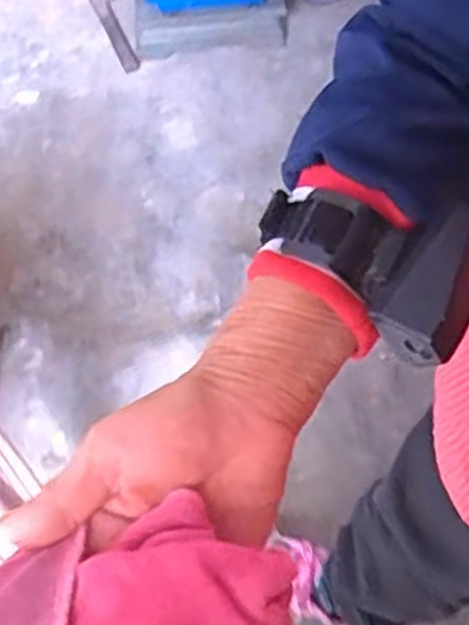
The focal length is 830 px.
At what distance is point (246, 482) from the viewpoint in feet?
1.169

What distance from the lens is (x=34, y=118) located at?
1.531 metres

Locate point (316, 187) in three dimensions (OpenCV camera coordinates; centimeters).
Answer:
(3.9, -5.9, 38.7)

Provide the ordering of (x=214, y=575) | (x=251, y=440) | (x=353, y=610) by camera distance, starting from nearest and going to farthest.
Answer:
1. (x=214, y=575)
2. (x=251, y=440)
3. (x=353, y=610)

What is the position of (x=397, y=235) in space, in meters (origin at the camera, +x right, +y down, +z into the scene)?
(0.073, -0.035, 0.373)

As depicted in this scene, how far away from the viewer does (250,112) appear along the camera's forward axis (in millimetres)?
1575

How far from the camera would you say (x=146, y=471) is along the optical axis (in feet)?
1.122

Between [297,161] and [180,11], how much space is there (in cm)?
127.7

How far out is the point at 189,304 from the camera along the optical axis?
1350 mm

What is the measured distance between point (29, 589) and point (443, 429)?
401 mm

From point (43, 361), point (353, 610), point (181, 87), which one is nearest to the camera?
point (353, 610)

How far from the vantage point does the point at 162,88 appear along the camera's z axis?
5.195 ft

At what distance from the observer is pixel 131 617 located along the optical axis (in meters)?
0.311

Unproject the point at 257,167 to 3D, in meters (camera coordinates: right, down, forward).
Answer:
(0.042, -0.264, 1.485)

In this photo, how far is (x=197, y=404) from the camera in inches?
13.79

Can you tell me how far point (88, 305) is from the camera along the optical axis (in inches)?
52.59

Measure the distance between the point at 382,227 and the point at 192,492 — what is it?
0.141 meters

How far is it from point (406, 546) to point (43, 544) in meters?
0.523

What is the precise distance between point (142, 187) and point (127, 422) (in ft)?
3.810

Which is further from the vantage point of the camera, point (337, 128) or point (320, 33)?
point (320, 33)

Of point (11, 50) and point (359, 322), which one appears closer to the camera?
point (359, 322)

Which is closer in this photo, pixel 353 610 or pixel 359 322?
pixel 359 322

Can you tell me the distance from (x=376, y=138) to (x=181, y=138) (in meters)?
1.187
